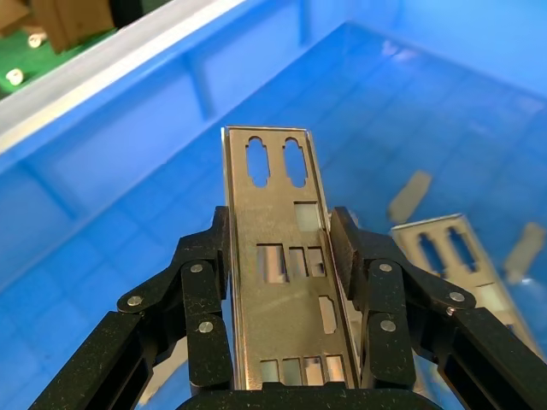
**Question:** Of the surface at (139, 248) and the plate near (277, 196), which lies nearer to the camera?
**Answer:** the plate near (277, 196)

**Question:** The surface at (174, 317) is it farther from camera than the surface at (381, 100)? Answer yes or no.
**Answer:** no

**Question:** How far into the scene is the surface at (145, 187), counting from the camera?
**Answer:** approx. 25.2 cm

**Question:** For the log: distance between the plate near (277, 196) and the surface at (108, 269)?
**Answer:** approx. 12.0 cm

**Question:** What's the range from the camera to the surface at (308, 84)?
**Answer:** approx. 30.3 cm

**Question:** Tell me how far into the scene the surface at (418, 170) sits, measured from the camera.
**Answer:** approx. 25.2 cm

